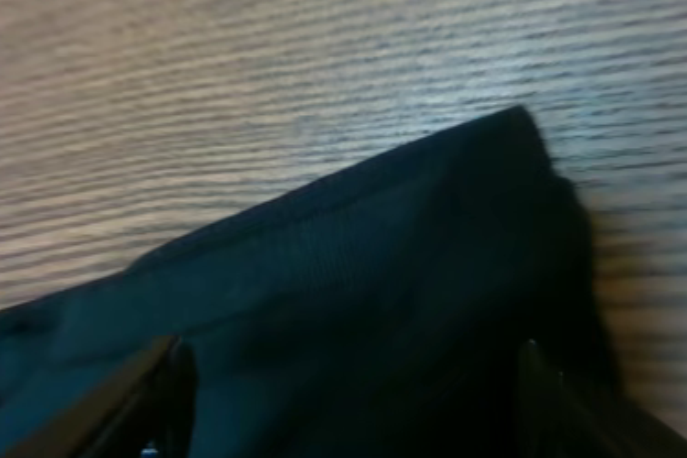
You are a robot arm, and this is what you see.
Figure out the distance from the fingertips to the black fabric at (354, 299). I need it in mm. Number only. 28
